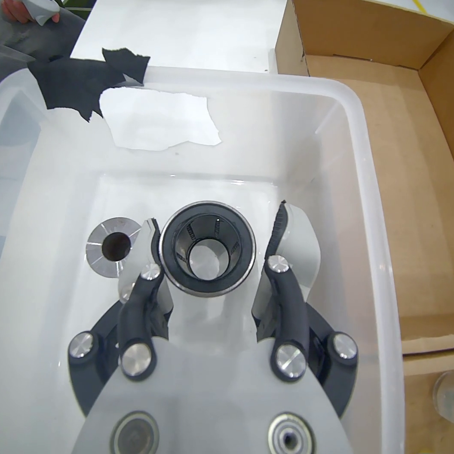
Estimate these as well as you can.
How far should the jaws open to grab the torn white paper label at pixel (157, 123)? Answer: The torn white paper label at pixel (157, 123): about 71 mm.
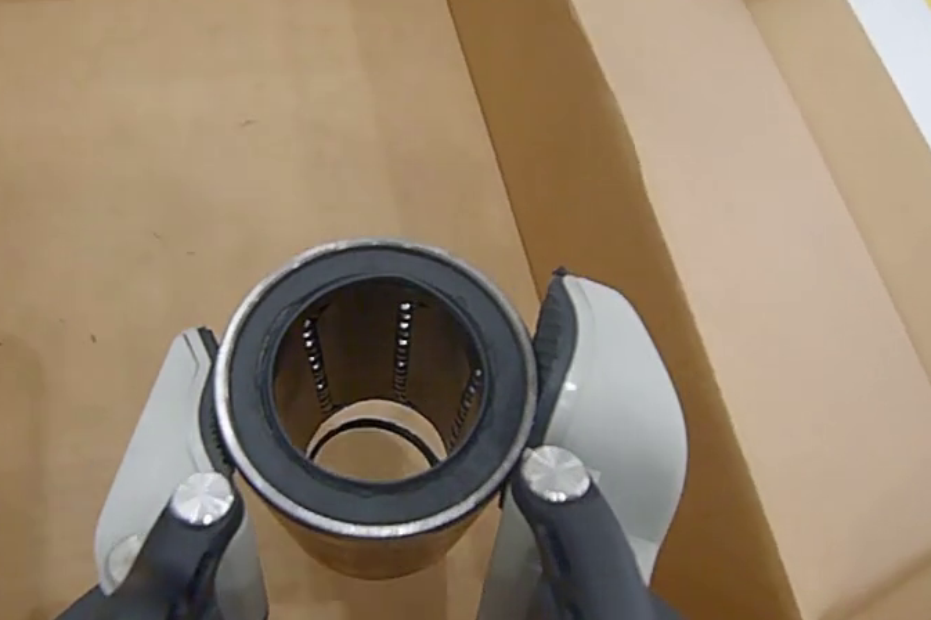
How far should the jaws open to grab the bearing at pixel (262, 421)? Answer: The bearing at pixel (262, 421): about 50 mm.
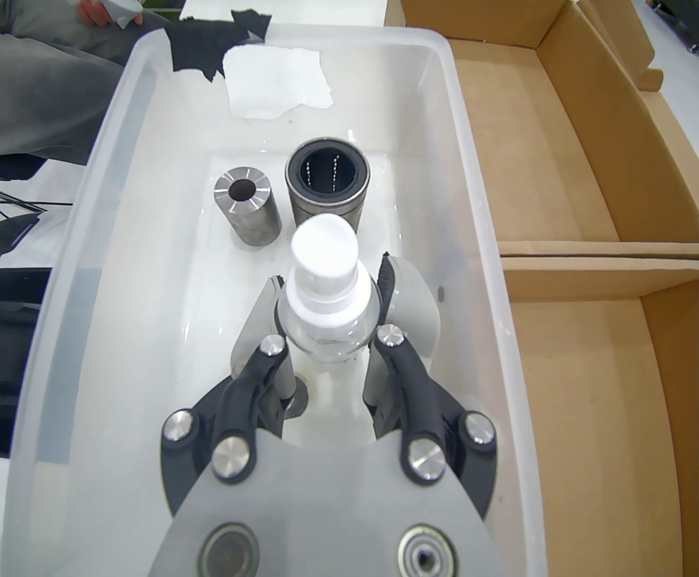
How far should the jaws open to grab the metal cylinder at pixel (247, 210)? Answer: The metal cylinder at pixel (247, 210): about 36 mm.
